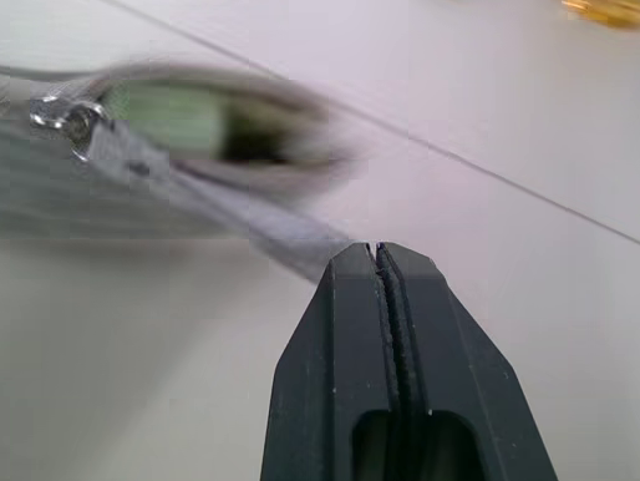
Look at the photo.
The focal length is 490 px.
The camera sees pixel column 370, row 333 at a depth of 68 millimeters.
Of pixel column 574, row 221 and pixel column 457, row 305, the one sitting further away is pixel column 574, row 221.
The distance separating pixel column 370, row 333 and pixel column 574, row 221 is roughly 229 millimeters.
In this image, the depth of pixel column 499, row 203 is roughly 253 millimeters.
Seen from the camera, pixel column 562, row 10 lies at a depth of 394 millimeters.
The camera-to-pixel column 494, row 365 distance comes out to 66 millimeters.
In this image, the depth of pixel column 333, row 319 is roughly 69 millimeters.
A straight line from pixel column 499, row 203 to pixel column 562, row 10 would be 245 millimeters long.
